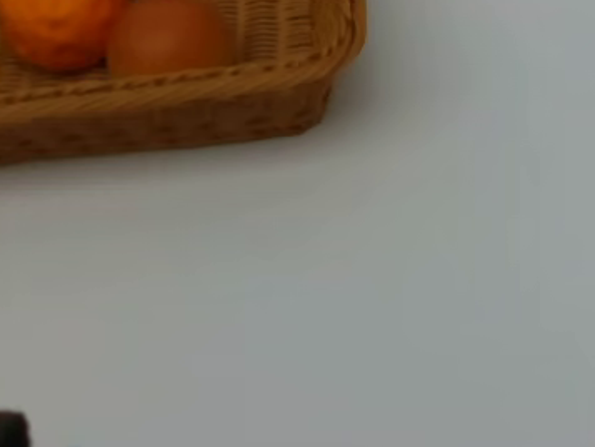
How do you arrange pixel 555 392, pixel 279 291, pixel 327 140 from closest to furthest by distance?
1. pixel 555 392
2. pixel 279 291
3. pixel 327 140

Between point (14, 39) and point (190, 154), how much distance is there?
117mm

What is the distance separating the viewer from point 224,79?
0.485 metres

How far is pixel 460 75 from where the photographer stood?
0.563 m

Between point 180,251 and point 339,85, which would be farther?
point 339,85

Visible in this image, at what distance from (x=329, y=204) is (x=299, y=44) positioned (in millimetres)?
122

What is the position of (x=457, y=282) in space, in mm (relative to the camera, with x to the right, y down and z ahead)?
(75, 28, 467)

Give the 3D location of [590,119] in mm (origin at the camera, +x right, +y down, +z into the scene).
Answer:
(156, -55, 526)

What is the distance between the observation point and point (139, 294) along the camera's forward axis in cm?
48.9

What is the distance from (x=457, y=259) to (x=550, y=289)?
0.151 ft

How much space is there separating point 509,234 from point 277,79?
5.29 inches

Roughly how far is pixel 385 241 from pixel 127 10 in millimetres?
195

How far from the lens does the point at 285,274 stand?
0.484m

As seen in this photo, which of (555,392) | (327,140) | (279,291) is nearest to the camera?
(555,392)

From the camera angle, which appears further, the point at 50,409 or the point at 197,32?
the point at 197,32

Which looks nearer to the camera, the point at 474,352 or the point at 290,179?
the point at 474,352

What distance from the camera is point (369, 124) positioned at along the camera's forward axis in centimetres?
54.7

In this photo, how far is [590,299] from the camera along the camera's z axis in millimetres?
450

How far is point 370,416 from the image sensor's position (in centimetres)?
42.7

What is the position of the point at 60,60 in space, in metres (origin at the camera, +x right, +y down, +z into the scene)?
(-0.132, -0.091, 0.568)

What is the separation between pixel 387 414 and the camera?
42.6 cm

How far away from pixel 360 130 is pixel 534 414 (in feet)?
0.634

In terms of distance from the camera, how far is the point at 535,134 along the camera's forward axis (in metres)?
0.524
